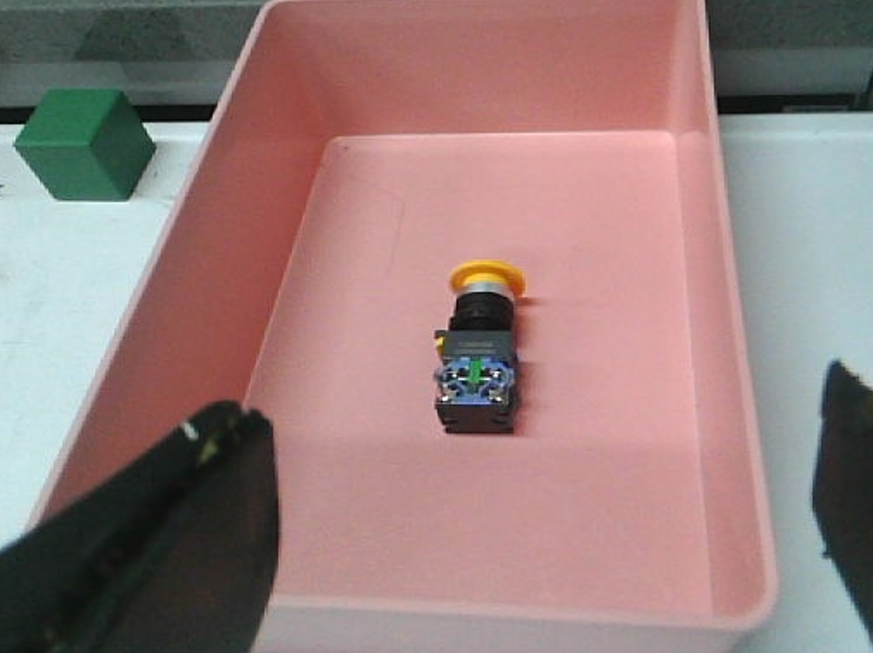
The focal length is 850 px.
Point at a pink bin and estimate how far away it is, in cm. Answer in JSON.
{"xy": [401, 135], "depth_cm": 53.5}
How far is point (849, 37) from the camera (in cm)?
47.5
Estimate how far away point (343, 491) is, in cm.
38.4
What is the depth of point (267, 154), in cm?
45.5
